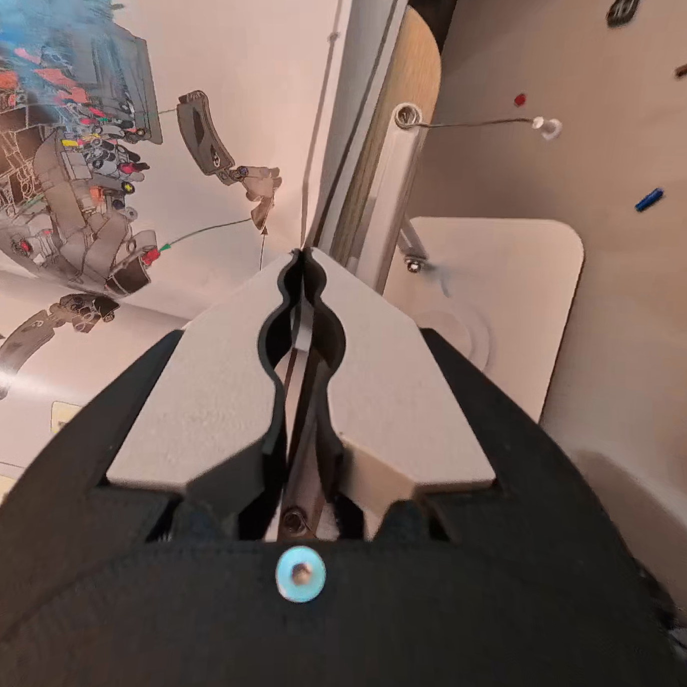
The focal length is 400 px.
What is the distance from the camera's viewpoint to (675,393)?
0.26 m

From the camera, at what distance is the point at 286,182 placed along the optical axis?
0.15 metres

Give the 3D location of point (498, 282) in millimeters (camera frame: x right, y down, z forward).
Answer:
(117, -52, 325)

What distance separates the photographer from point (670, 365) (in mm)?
259

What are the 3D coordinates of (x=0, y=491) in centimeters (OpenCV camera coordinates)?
(-16.0, 6.7, 18.1)

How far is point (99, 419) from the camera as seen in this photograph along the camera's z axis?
0.07m

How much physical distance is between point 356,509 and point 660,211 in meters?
0.30

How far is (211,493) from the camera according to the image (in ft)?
0.22

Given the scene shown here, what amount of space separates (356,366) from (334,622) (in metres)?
0.05

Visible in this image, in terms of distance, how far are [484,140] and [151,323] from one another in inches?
12.74

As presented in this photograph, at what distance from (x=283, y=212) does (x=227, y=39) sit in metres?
0.09

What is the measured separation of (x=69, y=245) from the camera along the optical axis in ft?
0.45

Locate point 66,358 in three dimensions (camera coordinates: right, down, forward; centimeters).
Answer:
(-12.3, 0.5, 16.7)

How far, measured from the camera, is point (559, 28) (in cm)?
32.0

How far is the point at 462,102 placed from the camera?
1.209 feet

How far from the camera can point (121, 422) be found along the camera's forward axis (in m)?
0.07

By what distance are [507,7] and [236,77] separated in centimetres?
33.8
